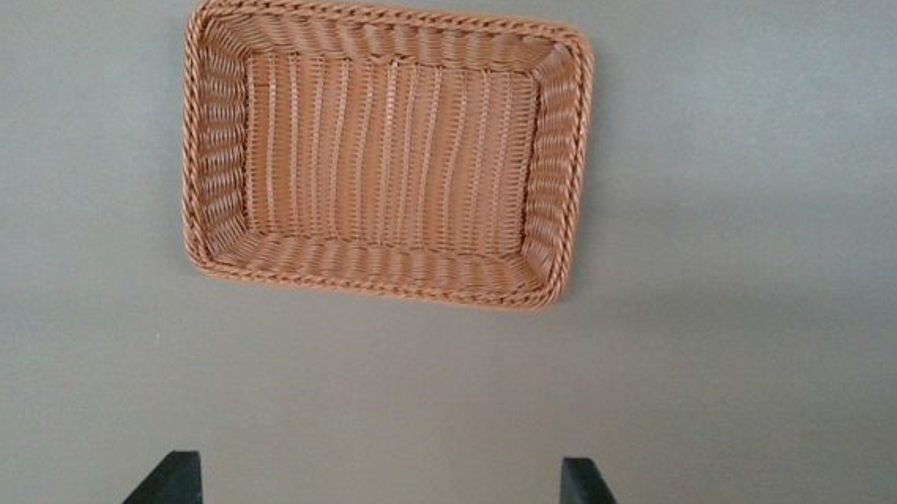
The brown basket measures 24.3 cm across.
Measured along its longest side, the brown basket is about 34.3 cm.
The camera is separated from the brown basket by 58.0 cm.
